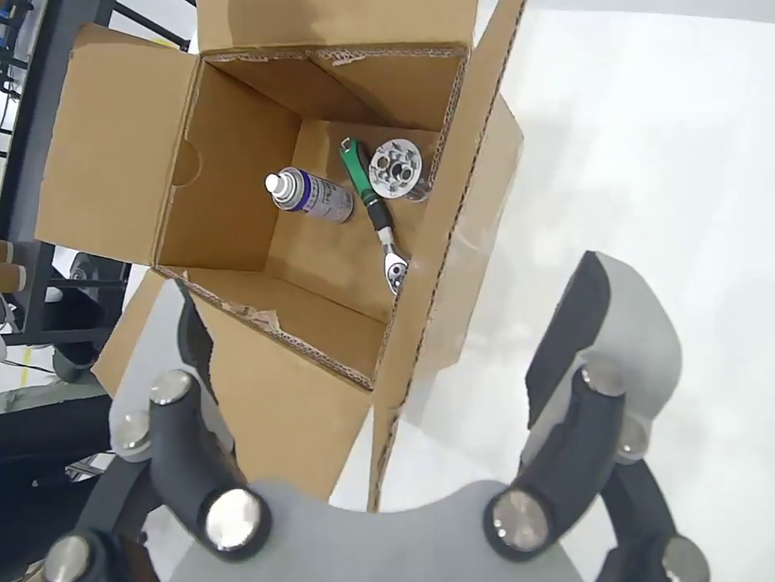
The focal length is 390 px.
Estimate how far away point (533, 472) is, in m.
0.066
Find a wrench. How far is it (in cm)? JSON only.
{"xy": [373, 212], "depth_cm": 42.3}
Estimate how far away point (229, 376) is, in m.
0.307
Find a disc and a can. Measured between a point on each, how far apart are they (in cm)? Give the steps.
Disc: pixel (397, 167), depth: about 38.4 cm
Can: pixel (312, 194), depth: about 39.6 cm
Difference in the image plane: about 9.1 cm
Depth difference = 39.6 - 38.4 = 1.2 cm
Straight-line distance = sqrt(difference in the image plane^2 + depth difference^2) = sqrt(9.1^2 + 1.2^2) = 9.2 cm
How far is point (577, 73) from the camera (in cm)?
35.1
